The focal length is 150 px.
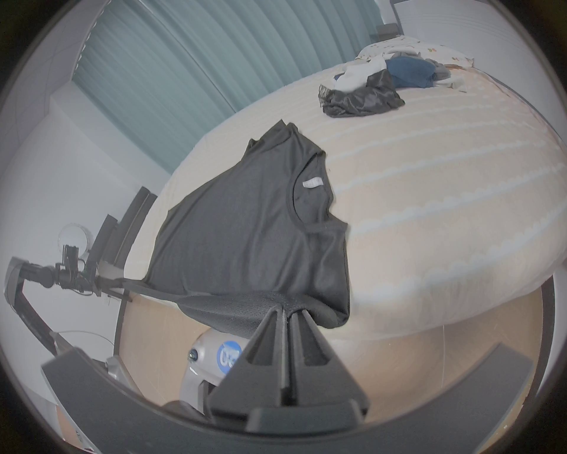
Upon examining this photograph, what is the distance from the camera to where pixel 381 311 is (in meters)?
0.13

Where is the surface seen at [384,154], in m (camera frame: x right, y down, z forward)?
(0.168, -0.120, 0.210)

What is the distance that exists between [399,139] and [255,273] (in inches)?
13.06

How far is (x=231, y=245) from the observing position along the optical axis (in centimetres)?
26.6

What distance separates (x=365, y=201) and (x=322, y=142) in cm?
18.9

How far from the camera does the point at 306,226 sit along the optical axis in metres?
0.20

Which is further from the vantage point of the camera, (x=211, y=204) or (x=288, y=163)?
(x=211, y=204)

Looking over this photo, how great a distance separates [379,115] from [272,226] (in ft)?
1.15

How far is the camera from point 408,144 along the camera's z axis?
19.5 centimetres

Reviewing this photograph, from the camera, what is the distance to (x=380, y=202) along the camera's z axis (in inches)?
7.01

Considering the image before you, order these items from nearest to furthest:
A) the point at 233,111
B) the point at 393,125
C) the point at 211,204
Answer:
the point at 393,125
the point at 211,204
the point at 233,111

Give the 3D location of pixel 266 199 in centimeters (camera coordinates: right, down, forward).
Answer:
(-3.1, -5.1, 28.1)

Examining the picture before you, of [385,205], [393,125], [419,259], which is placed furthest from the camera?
[393,125]

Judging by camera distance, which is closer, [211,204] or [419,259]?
[419,259]

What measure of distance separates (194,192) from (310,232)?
470mm

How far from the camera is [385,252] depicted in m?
0.15

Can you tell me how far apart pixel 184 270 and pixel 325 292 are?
0.30 metres

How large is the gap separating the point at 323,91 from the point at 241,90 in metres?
1.38

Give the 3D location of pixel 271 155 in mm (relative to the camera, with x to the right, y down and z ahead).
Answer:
(-30, -180, 360)

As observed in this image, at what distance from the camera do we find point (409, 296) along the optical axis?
0.12 m

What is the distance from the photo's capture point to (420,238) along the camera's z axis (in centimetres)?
13.3

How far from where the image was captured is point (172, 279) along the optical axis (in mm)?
302

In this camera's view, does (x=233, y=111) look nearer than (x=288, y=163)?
No
